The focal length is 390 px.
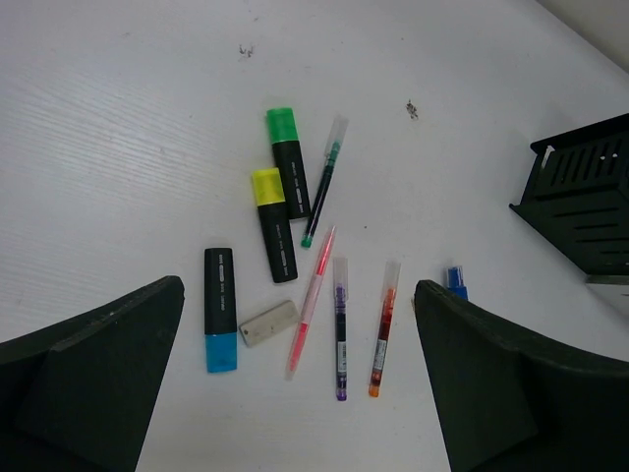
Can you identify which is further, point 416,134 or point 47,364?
point 416,134

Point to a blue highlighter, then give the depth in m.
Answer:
(220, 307), 0.324 m

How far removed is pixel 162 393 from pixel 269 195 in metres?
0.190

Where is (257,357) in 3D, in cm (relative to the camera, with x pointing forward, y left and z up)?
(34.8, 4.9, -10.5)

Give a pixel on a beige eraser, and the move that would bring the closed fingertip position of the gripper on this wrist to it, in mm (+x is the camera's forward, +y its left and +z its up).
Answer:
(268,322), offset (195, 32, -55)

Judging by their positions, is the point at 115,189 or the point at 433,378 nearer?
the point at 433,378

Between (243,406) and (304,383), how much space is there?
0.061 m

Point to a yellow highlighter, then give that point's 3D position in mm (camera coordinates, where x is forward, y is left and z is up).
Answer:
(272,223), at (348, 34, 16)

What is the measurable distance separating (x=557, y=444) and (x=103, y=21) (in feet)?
1.288

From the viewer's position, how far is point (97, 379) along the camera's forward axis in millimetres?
93

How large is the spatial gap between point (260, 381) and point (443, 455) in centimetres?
24.1

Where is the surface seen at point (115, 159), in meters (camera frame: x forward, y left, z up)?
(0.310, 0.159, 0.067)

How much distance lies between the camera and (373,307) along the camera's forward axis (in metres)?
0.403

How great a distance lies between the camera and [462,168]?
46.9 centimetres

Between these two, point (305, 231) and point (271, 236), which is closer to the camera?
point (271, 236)

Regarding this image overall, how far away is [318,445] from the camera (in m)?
0.368

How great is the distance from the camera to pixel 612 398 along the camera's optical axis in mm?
51

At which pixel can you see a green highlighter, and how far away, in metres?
[289, 162], 0.358 metres

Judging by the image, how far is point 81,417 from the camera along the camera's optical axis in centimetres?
8.6

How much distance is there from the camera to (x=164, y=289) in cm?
13.3

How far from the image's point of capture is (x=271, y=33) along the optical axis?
375 mm
